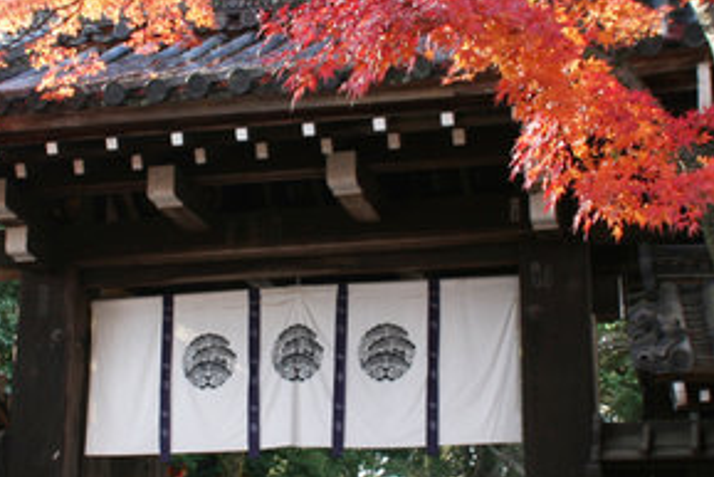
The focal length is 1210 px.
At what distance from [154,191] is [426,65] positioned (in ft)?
7.32

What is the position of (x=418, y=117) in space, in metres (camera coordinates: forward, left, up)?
(7.31, -0.37, 0.73)

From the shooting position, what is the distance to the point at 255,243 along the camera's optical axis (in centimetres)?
856

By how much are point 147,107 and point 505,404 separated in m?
3.08

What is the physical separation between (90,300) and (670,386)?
14.2 feet

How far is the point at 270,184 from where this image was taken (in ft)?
28.8

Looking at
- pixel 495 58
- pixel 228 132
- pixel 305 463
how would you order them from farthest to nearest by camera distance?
pixel 305 463
pixel 228 132
pixel 495 58

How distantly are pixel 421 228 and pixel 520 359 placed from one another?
3.64ft

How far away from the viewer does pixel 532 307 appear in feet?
26.4

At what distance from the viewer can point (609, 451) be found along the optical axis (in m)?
7.52

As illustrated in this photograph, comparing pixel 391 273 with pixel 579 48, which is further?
pixel 391 273

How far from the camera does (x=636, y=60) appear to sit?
6671mm

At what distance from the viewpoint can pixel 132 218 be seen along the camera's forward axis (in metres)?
8.94

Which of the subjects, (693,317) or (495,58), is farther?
(693,317)

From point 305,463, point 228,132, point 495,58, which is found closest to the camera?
point 495,58

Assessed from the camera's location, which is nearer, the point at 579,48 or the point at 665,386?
the point at 579,48

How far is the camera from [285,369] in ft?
28.0

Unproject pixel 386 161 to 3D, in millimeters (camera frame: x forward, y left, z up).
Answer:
(7942, -193, 504)

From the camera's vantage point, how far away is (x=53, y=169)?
8.41 m

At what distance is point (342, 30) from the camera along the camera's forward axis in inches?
202

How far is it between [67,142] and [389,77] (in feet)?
7.43

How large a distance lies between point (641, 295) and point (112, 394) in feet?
12.7

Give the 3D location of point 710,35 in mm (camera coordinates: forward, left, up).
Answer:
(5256, -1523, 874)
